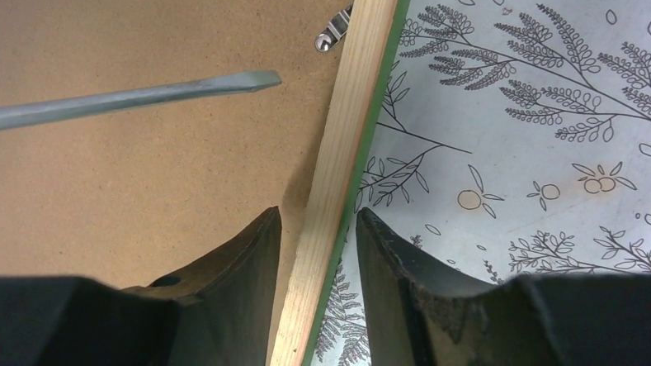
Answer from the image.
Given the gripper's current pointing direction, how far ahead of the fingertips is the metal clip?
4.5 centimetres.

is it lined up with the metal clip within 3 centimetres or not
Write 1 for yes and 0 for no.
0

